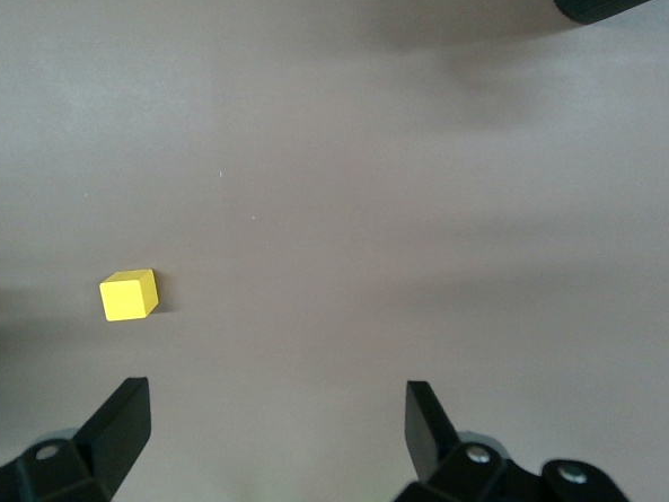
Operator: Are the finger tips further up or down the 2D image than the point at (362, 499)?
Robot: up
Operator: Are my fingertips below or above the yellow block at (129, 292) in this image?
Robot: below
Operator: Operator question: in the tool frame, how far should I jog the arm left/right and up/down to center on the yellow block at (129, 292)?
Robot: left by 20.2 cm, down by 5.2 cm
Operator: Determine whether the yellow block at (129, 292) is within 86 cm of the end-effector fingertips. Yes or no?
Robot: yes
